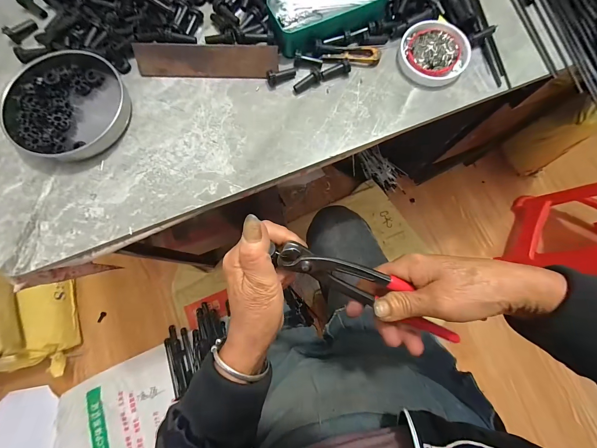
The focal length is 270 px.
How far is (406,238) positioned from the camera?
42.35 inches

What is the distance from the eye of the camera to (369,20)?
13.95 inches

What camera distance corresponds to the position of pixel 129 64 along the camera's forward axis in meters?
0.361

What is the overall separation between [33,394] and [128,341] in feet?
1.301

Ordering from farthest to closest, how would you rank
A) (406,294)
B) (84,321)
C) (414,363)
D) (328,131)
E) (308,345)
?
(84,321) → (308,345) → (414,363) → (328,131) → (406,294)

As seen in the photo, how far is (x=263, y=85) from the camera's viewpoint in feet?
1.165

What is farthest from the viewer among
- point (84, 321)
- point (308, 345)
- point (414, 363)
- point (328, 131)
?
point (84, 321)

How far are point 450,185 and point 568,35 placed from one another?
833 mm

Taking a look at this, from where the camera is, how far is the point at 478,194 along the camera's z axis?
118.5 centimetres

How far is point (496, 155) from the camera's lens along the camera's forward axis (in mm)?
1162

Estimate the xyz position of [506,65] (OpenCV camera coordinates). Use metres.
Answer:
(0.292, -0.223, 0.370)

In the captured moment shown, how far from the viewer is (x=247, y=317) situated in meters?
0.224

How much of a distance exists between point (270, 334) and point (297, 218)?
93.9cm

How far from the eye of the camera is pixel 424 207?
3.798 feet

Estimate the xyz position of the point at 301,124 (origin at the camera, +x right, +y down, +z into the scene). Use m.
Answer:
(0.004, -0.128, 0.341)

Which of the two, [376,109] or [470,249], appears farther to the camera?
[470,249]

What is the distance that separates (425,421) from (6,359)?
116.4 centimetres

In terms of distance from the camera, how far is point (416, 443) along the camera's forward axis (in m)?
0.208

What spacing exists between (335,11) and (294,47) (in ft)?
0.214

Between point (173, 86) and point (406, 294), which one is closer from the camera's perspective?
point (406, 294)

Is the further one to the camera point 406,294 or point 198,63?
point 198,63

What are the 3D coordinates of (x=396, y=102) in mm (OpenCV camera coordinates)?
(130, -161, 350)

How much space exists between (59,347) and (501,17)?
58.82 inches
